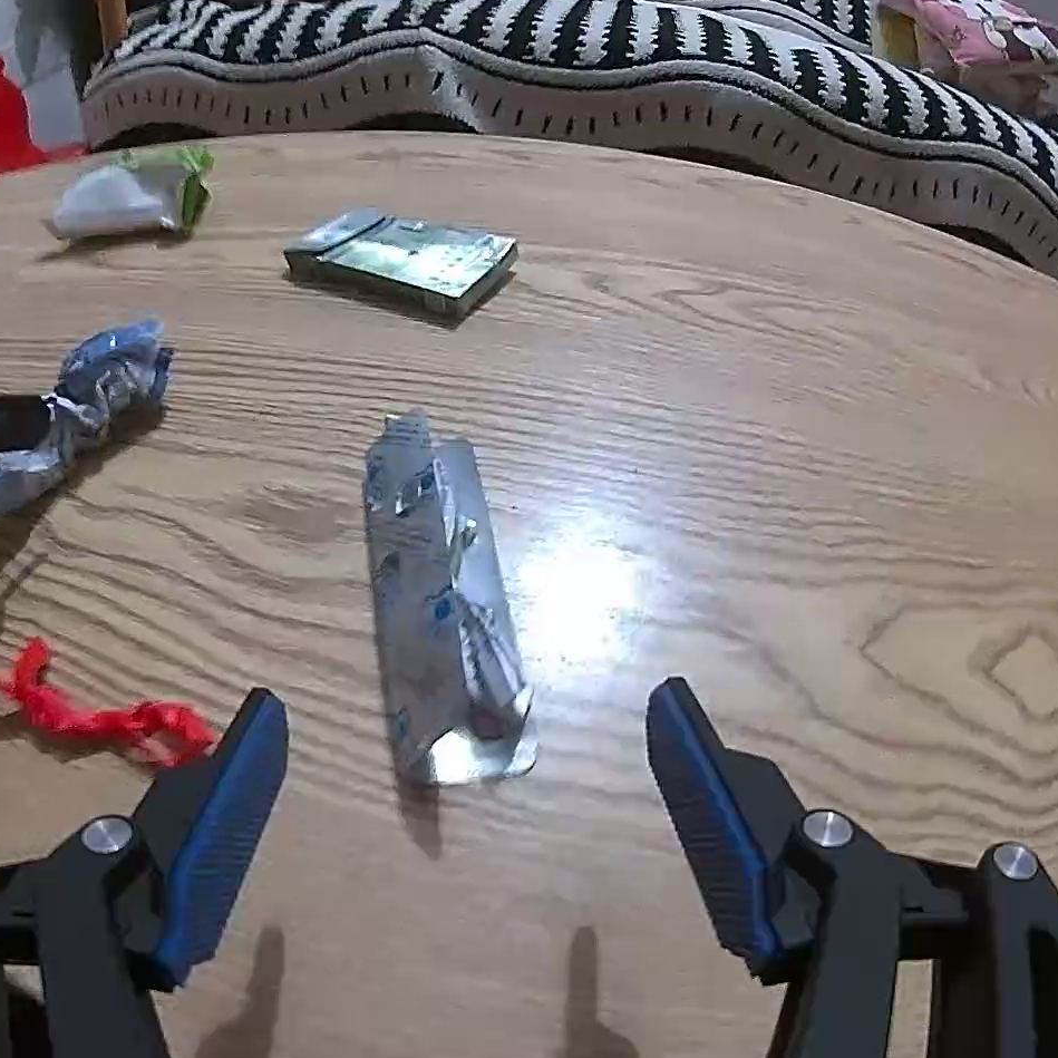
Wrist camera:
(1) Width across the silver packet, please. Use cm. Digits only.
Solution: 3.5
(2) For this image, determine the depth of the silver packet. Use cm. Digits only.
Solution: 15.0
